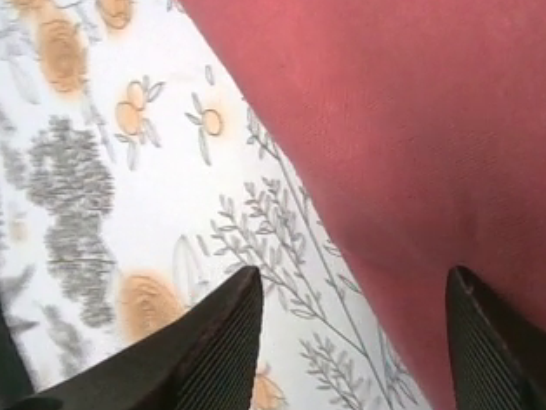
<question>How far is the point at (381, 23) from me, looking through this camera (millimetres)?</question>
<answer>About 153 mm</answer>
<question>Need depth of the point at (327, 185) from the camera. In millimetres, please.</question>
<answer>About 170 mm</answer>
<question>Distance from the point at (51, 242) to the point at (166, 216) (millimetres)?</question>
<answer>About 80 mm</answer>
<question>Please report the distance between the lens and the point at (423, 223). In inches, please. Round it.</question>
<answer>About 6 in</answer>
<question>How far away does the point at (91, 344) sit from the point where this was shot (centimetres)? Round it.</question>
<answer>About 30 cm</answer>
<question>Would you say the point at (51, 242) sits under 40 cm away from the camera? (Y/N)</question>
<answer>Y</answer>
